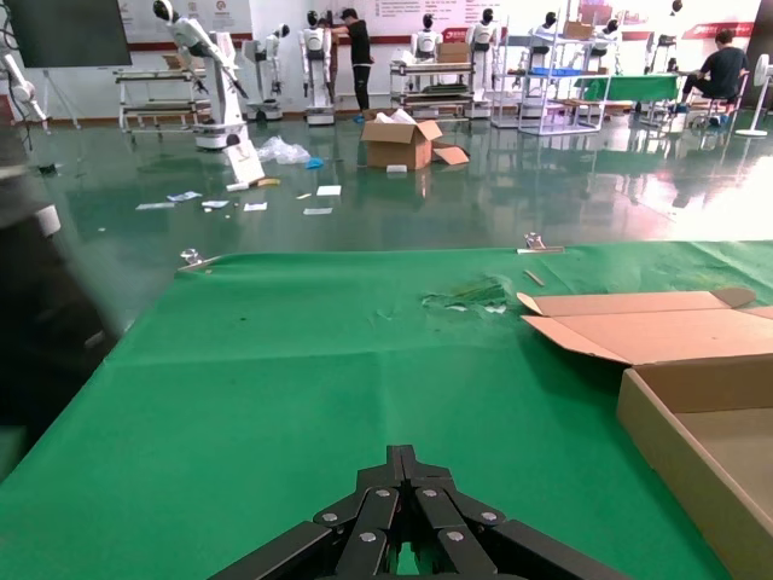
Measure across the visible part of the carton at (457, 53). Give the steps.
Actual size ≈ 32.0 cm
Edge pixels: (439, 53), (470, 53)
Size in the image = 470 − 439 = 31 px
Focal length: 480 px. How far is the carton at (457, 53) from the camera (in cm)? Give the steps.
Depth = focal length × actual size ÷ size in the image = 480 × 32.0 ÷ 31 = 495.5 cm
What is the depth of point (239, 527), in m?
0.32
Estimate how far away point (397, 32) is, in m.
5.20
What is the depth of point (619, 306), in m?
0.57
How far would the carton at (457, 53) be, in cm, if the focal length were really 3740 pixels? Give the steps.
Depth = focal length × actual size ÷ size in the image = 3740 × 32.0 ÷ 31 = 3860.6 cm
